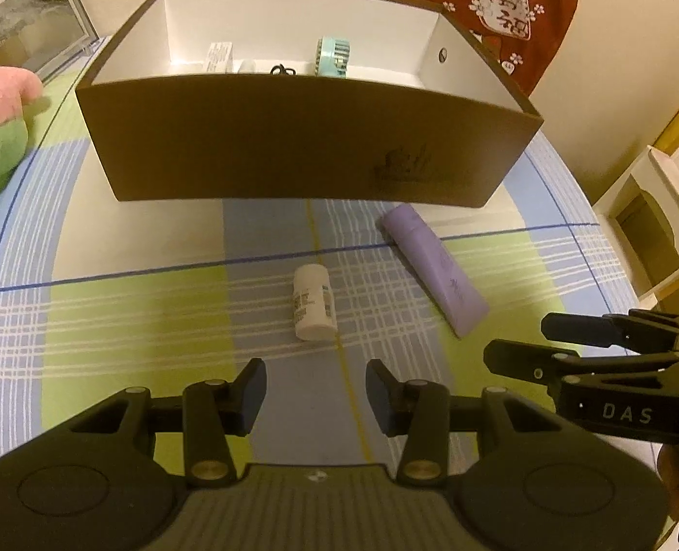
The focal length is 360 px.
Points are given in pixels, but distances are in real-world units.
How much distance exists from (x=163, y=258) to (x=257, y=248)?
0.238 ft

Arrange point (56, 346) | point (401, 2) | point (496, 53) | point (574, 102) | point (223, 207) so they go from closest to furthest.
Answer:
point (56, 346), point (223, 207), point (401, 2), point (496, 53), point (574, 102)

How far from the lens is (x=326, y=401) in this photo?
0.734 feet

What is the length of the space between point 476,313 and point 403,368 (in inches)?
3.12

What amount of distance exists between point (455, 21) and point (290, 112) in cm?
27.9

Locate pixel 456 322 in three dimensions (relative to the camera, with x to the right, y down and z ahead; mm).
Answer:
(89, 36, 265)

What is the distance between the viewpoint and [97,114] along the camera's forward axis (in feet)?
0.598

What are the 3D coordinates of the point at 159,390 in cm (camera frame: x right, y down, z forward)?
(-11.4, 7.4, 20.4)

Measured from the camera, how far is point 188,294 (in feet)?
0.788

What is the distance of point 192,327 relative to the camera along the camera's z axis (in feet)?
0.754

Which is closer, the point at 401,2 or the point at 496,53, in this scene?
the point at 401,2

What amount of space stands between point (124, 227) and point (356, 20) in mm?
350

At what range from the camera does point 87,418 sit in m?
0.067

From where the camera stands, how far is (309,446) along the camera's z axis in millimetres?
206

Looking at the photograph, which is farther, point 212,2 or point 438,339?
point 212,2

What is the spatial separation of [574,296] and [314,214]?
267mm

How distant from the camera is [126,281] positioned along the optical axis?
0.767 ft

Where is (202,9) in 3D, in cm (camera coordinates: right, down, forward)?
(-15.3, -31.1, 31.5)

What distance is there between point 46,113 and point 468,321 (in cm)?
51.1

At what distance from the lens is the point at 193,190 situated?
269 mm

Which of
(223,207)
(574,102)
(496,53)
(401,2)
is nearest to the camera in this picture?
(223,207)

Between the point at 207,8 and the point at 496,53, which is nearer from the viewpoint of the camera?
the point at 207,8

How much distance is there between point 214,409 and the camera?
0.271 feet
